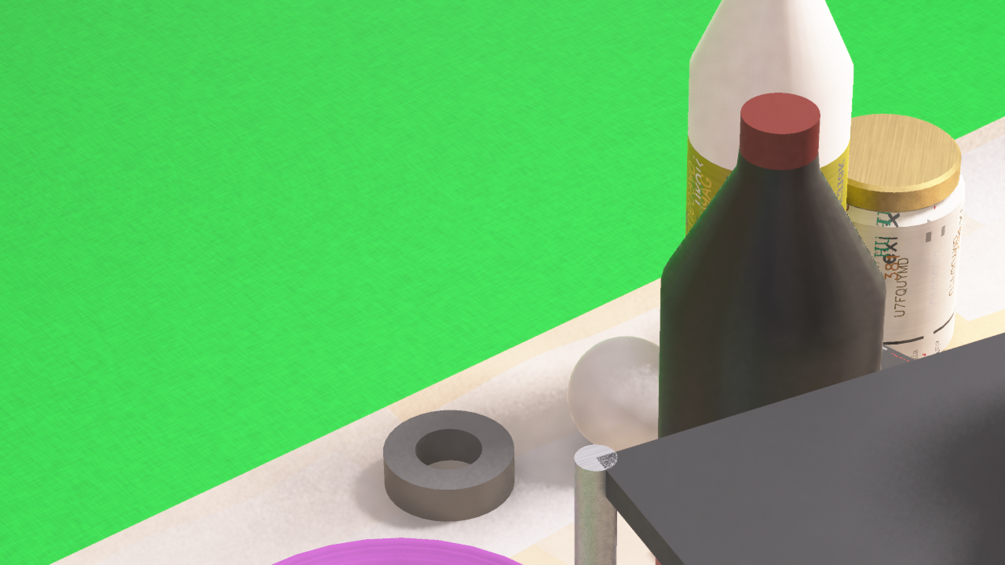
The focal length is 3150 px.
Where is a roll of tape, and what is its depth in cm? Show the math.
Position in the image: (452, 486)
Edges: (384, 467), (514, 464)
Size in the image = √((514 − 384)² + (467 − 464)²) = 130 px
Actual size ≈ 6.1 cm
Distance = focal length × actual size ÷ size in the image = 3150 × 6.1 ÷ 130 = 147.8 cm
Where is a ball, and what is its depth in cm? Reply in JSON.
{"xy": [616, 392], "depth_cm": 148.8}
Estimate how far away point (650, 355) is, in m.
1.498
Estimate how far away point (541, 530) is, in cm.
147.6
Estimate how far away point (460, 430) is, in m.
1.510
